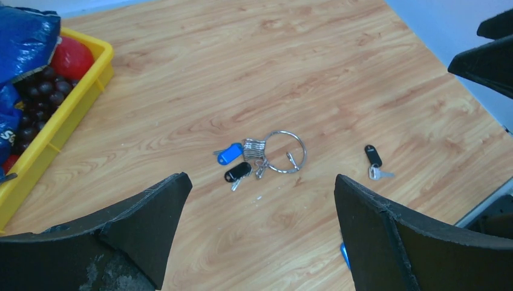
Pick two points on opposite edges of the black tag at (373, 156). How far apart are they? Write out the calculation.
Real size ≈ 4.6 cm
Opposite edges: (367, 144), (378, 166)
Apparent size = sqrt((378 - 367)^2 + (166 - 144)^2) = 25 px
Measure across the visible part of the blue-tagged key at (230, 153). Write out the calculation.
Real size ≈ 4.6 cm
Opposite edges: (218, 159), (242, 148)
Apparent size = sqrt((242 - 218)^2 + (159 - 148)^2) = 26 px
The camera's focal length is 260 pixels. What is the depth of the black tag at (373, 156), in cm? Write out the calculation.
Distance from the camera = focal length * real size / apparent size = 260 * 4.6 / 25 = 47.8 cm
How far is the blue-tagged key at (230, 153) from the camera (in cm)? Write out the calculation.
Distance from the camera = focal length * real size / apparent size = 260 * 4.6 / 26 = 46.0 cm
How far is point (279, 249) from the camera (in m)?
0.405
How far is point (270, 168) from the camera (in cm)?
45.8
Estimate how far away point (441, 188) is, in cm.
49.9
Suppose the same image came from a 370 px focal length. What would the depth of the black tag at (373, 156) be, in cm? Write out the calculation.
Distance from the camera = focal length * real size / apparent size = 370 * 4.6 / 25 = 68.1 cm
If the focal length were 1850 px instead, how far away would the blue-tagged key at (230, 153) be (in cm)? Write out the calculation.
Distance from the camera = focal length * real size / apparent size = 1850 * 4.6 / 26 = 327.3 cm
